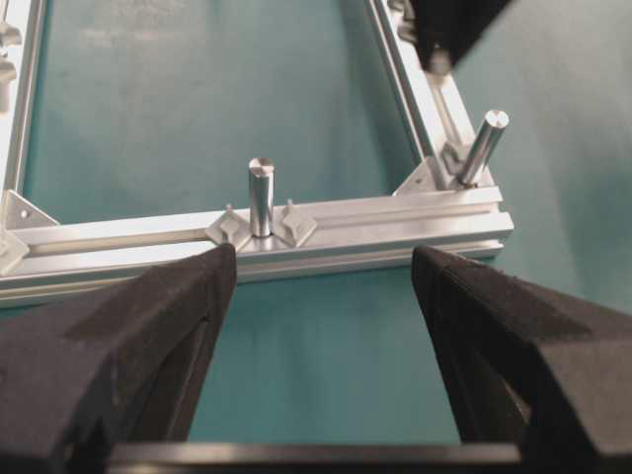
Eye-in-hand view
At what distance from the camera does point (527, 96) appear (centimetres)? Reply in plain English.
Approximately 44.8 cm.
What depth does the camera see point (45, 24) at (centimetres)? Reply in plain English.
I'd say 46.4 cm.
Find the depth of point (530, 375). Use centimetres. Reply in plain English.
10.1 cm, roughly.
